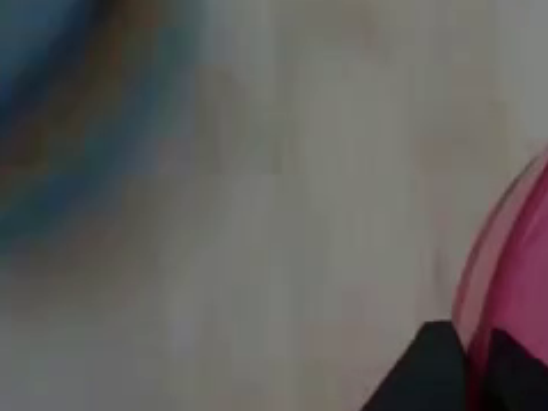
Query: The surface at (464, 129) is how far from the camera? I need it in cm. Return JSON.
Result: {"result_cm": 26.4}
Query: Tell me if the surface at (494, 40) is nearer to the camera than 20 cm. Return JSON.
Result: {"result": false}
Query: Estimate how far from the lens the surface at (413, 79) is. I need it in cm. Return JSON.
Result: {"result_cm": 26.7}
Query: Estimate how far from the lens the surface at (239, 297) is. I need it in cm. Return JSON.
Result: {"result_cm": 24.5}
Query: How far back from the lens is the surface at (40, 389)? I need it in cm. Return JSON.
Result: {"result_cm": 23.4}
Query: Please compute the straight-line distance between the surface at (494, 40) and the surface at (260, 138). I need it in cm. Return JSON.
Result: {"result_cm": 9.7}
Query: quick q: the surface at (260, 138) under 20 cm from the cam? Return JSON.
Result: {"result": false}
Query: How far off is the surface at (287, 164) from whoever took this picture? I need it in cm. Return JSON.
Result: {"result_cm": 25.6}
